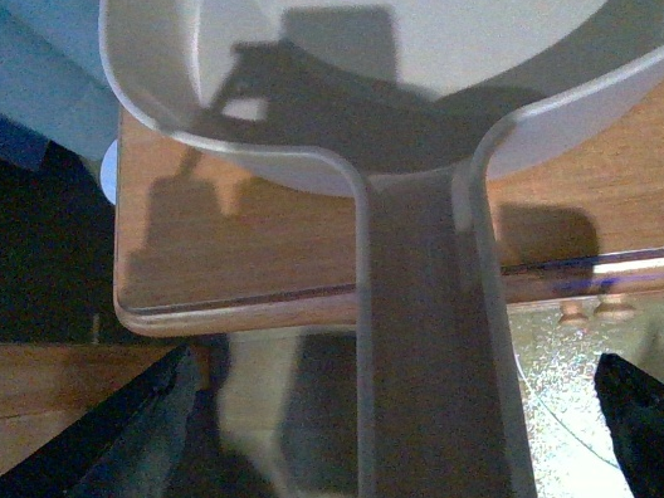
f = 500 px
Input: Is the dustpan handle near (420,370) more in the foreground than pixel (638,282)?
Output: yes
Input: Please tell me whether pixel (550,257) or pixel (405,205) is farther from the camera.
Output: pixel (550,257)
Input: farther from camera: pixel (428,254) or pixel (371,465)?
Output: pixel (428,254)
Input: Estimate the true distance between the dustpan handle near (420,370) and pixel (638,282).
Output: around 4.1 inches
Input: What distance is pixel (486,279) from the camera at?
Output: around 4.0 inches
Input: Is pixel (463,474) more distant from the camera than 2 inches?
Output: yes
